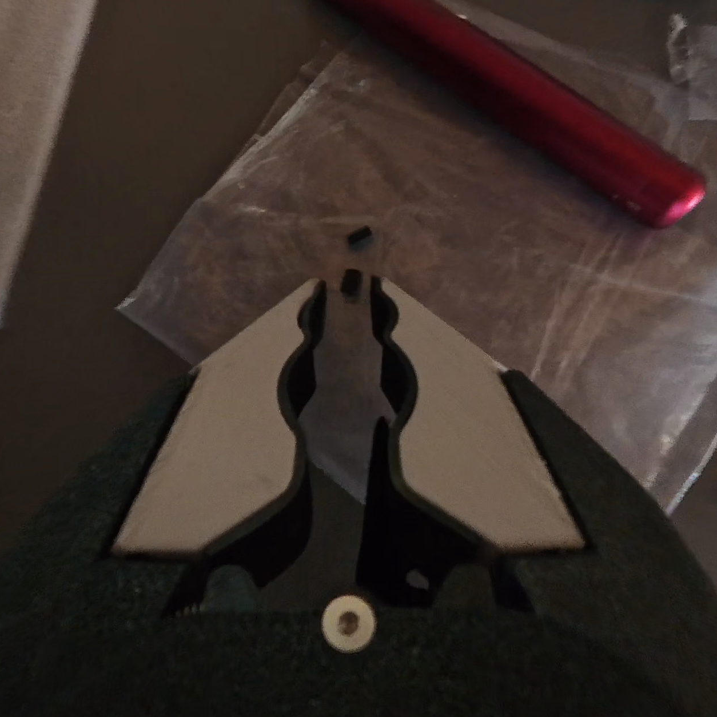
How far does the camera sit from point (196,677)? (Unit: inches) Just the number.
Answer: 1.9
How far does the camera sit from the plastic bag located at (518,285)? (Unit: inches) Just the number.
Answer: 6.0
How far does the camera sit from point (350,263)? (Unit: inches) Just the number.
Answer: 6.2
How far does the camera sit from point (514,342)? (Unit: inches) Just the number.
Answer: 5.9
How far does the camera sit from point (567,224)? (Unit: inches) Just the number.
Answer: 6.0
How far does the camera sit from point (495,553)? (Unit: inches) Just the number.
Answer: 2.5
